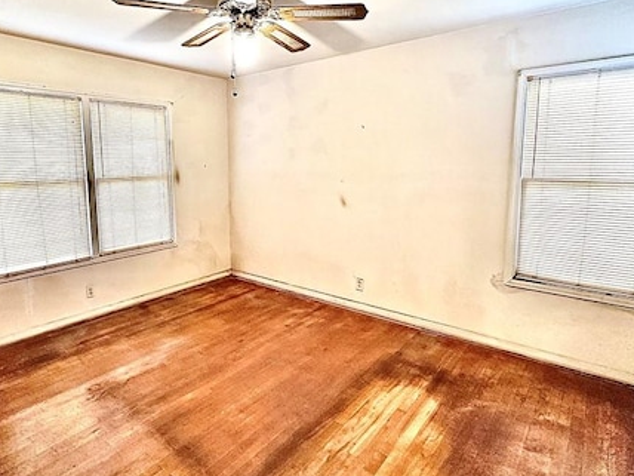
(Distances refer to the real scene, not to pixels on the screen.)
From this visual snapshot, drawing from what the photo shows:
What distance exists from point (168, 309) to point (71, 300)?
914mm

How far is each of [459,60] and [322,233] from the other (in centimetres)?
210

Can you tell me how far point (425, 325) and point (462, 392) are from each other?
0.94 meters

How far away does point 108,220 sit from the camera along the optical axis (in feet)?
11.8

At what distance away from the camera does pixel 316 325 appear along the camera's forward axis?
362 cm

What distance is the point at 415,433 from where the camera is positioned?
2.26 meters

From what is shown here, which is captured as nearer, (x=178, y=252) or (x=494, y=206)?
(x=494, y=206)

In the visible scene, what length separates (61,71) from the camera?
3015 mm

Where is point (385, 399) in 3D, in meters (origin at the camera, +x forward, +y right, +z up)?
(2.56, 0.42, -1.03)

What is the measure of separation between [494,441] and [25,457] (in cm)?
251

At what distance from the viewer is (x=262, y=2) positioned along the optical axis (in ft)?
6.18

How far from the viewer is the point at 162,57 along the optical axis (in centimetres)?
346

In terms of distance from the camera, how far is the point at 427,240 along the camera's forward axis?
3.45 metres

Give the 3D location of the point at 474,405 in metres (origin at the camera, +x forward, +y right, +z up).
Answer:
(2.54, 0.97, -1.04)

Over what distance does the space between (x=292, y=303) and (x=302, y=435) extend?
2.00 meters

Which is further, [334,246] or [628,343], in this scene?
[334,246]

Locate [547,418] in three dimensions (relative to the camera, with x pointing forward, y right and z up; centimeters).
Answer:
(245, 135, -106)

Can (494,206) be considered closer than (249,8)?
No

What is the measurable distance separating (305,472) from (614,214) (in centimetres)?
255

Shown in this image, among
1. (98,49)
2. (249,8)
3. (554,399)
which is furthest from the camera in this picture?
(98,49)

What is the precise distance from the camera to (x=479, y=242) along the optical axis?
3.21 m

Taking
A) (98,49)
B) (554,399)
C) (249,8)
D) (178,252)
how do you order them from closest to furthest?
(249,8) < (554,399) < (98,49) < (178,252)

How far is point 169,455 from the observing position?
6.49 ft
